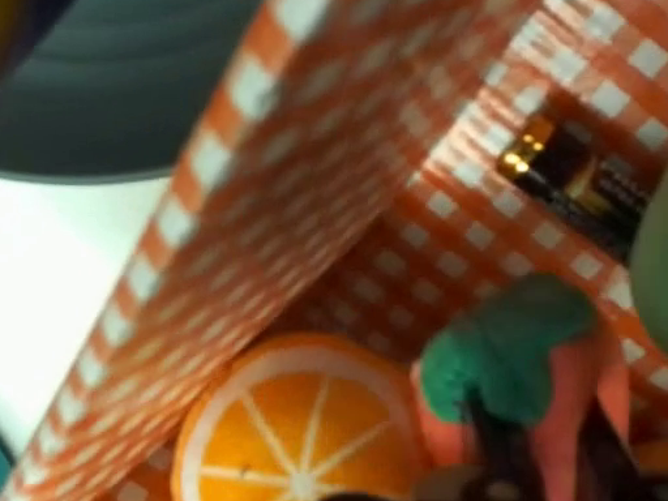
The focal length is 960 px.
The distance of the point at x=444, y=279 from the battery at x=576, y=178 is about 4.3 cm.
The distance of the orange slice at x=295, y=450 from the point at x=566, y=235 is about 7.3 cm.
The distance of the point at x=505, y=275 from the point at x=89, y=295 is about 12.5 cm.
